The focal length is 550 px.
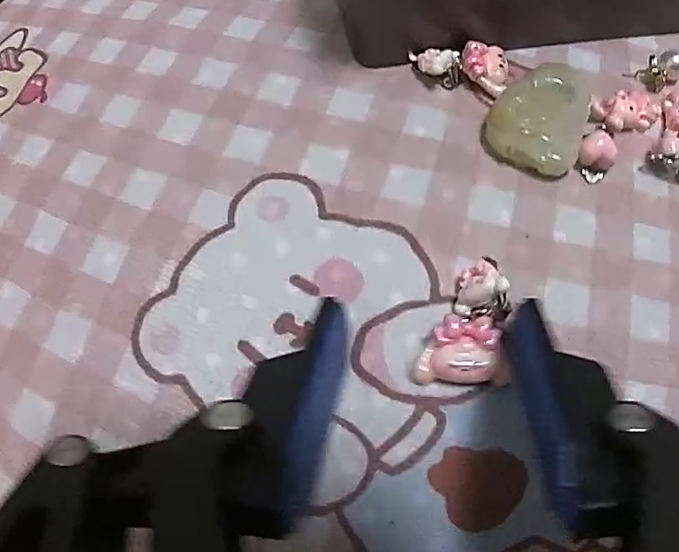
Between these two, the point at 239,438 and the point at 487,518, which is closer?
the point at 239,438

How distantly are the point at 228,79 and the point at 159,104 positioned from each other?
0.02 m

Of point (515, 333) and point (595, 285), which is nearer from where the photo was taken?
point (515, 333)

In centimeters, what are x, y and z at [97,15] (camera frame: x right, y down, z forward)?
(-10.2, -9.8, 18.8)

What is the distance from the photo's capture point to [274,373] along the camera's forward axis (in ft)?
0.32

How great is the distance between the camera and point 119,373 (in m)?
0.13

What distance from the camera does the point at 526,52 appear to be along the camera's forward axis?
0.17 m

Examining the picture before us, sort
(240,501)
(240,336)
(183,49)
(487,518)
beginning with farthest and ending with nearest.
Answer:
(183,49) > (240,336) > (487,518) > (240,501)

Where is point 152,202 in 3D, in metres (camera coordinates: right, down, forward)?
(-0.054, -0.019, 0.150)

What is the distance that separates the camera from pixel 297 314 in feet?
0.44

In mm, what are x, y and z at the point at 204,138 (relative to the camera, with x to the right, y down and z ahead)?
(-42, -40, 159)

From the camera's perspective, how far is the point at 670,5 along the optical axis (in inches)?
6.33

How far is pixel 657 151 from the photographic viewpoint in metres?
0.15

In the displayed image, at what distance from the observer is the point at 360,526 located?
111 millimetres

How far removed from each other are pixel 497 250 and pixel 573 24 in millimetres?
93

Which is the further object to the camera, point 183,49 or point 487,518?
point 183,49

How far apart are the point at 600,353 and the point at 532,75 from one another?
8.9 centimetres

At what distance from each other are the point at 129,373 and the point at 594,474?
0.10 meters

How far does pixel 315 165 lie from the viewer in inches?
6.02

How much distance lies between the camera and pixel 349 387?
0.13m

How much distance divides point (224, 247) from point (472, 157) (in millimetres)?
74

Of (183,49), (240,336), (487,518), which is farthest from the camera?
(183,49)

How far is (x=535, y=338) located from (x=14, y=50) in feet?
0.71
